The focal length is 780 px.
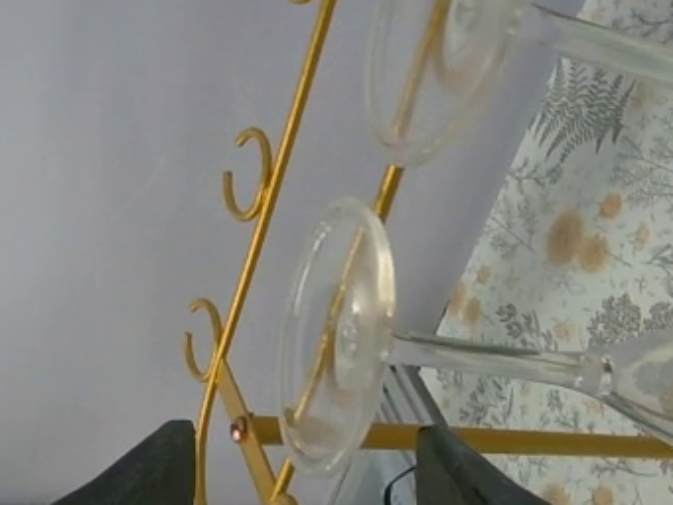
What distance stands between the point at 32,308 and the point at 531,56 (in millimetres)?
536

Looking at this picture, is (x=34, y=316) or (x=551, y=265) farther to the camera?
(x=34, y=316)

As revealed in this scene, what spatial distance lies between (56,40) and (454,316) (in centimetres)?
45.0

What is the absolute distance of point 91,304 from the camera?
2.533 ft

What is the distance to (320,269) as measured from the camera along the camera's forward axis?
0.696ft

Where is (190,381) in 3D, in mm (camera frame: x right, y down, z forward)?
(-163, 145, 848)

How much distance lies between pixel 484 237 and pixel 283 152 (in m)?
0.522

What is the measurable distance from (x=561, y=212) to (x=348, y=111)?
0.721ft

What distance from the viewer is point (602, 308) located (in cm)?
59.4

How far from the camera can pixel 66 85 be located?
670 mm

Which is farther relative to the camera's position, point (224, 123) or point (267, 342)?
point (267, 342)

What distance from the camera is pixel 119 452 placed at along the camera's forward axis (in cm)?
87.2

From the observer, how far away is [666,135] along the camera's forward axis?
570 millimetres

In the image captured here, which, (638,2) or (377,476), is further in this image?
(377,476)

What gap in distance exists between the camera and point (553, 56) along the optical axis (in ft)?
2.364

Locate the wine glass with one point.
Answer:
(658,385)

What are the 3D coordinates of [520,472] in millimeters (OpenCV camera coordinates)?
(156, 188, 648)

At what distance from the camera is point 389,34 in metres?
0.193
